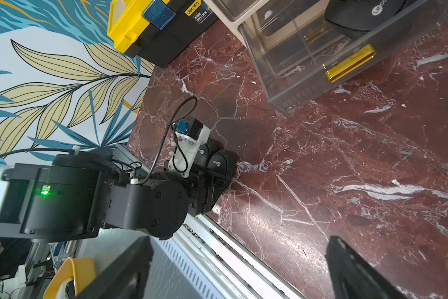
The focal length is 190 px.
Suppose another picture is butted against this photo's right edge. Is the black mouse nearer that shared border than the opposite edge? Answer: Yes.
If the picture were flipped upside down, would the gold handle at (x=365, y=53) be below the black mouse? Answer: No.
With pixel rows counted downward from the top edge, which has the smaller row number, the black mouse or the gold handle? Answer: The black mouse.
